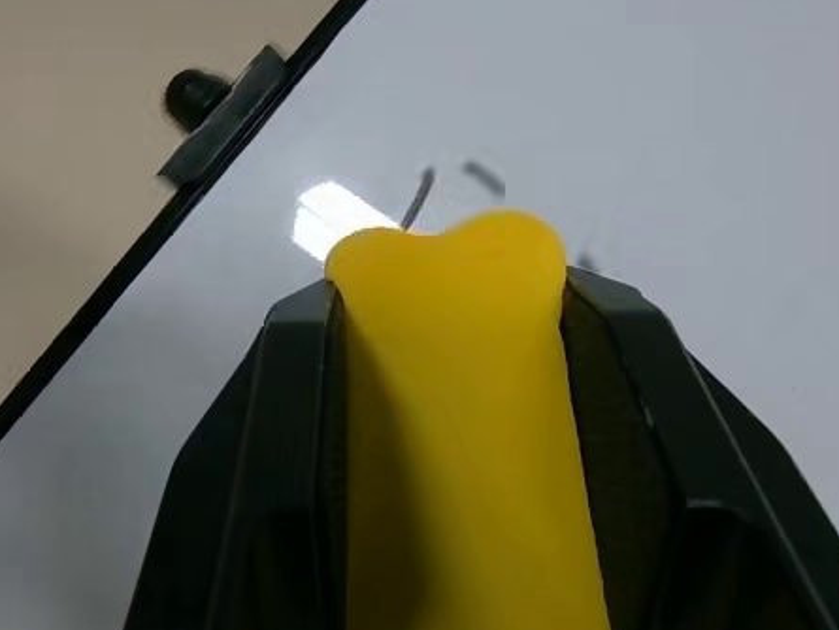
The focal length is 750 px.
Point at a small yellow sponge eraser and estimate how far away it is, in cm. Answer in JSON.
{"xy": [470, 536], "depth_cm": 8.5}
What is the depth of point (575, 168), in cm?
12.3
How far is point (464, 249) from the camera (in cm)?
9.7
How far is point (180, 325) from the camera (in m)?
0.129
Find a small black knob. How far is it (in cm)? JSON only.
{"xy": [193, 93], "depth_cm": 14.4}
